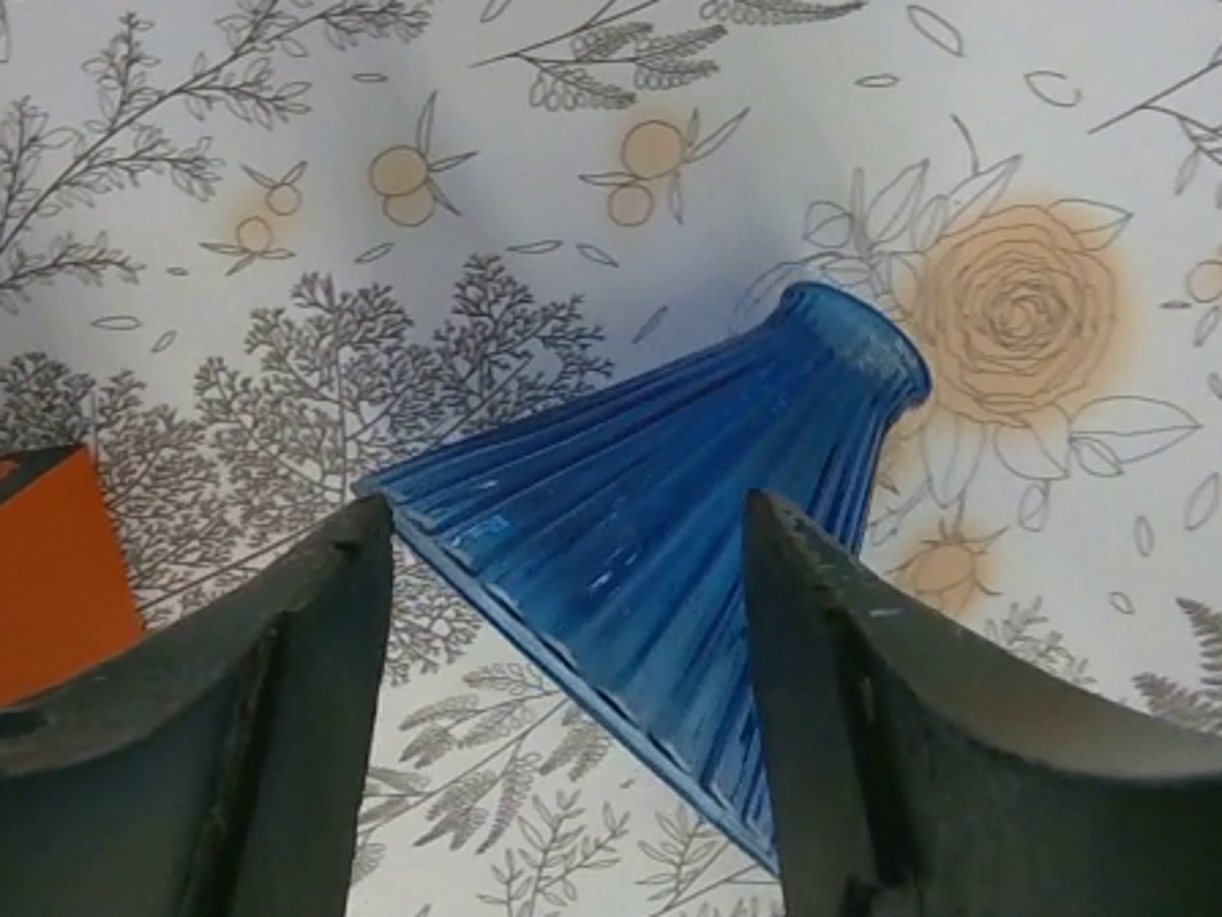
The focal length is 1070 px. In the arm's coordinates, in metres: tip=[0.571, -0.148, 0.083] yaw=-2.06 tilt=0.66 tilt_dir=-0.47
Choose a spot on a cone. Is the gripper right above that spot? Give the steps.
Cone: at (585, 522)
Spot straight below the gripper: (569, 487)
Offset right in the image ≈ 0.002 m
Offset up in the image ≈ -0.004 m
Image right, in the arm's axes = (cos(yaw), sin(yaw)) = (cos(-2.06), sin(-2.06)) = (-0.470, -0.883)
Image up, in the arm's axes = (-sin(yaw), cos(yaw)) = (0.883, -0.470)
Move = offset right × image right + offset up × image up = 0.002 × (-0.470, -0.883) + (-0.004) × (0.883, -0.470) = (-0.004, 0.000) m
Goal = tip + move = (0.571, -0.148) + (-0.004, 0.000) = (0.567, -0.148) m
Distance to move = √((-0.004)² + 0.000²) = 0.004 m
Lined up (within 0.02 m)? 0.004 < 0.02, so yes
